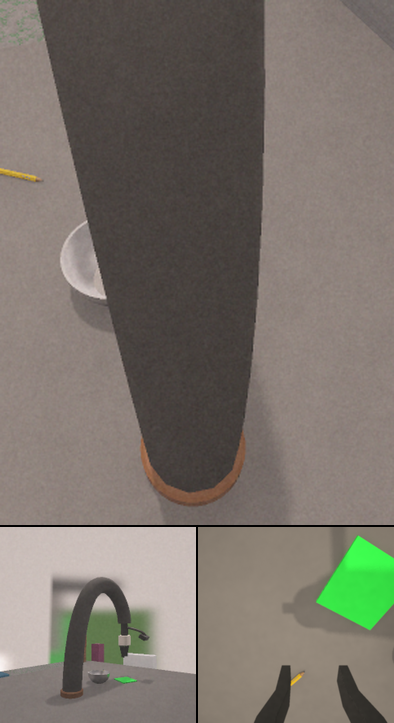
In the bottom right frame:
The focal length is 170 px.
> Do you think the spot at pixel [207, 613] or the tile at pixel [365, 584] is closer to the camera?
I'd say the tile at pixel [365, 584].
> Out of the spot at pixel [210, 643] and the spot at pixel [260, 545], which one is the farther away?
Probably the spot at pixel [210, 643].
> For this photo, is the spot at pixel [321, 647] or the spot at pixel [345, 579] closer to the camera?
Going with the spot at pixel [345, 579].
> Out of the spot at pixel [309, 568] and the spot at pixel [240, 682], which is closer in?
The spot at pixel [309, 568] is nearer.
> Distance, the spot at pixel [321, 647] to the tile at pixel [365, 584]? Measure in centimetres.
I get 11.2 cm.
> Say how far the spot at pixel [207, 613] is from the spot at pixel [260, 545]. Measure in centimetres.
12.3 cm or so.
